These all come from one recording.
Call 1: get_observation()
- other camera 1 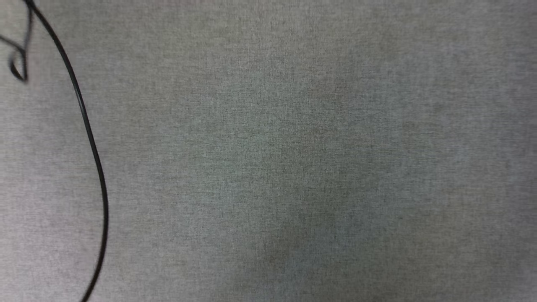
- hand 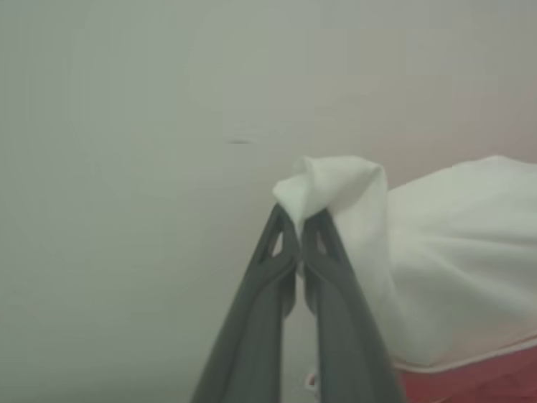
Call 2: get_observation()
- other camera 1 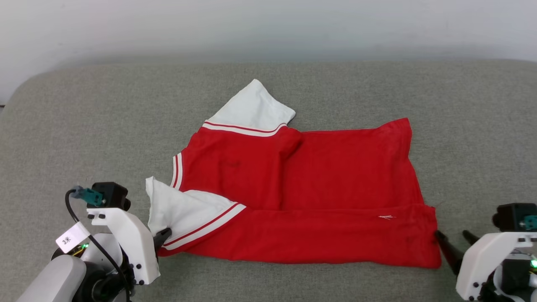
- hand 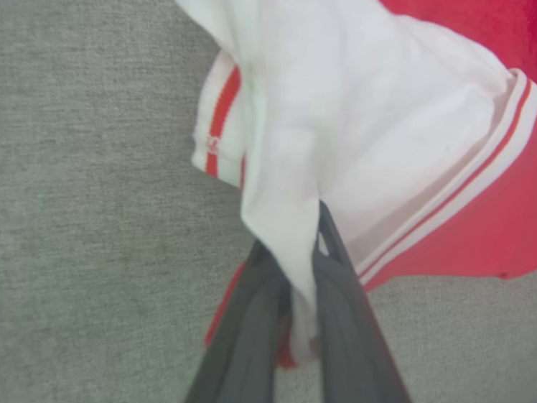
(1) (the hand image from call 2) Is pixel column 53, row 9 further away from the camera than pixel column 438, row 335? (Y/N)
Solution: N
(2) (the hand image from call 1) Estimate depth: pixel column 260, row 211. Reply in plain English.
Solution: 11.4 inches.
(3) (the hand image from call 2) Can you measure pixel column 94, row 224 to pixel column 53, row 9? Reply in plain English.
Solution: roughly 3.2 inches
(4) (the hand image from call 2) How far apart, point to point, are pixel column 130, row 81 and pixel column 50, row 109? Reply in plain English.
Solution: Best guess: 1.1 inches.
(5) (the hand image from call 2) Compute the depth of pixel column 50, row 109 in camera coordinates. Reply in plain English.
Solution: 5.3 inches, roughly.
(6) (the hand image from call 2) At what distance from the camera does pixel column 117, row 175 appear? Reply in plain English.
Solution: Maybe 5.4 inches.
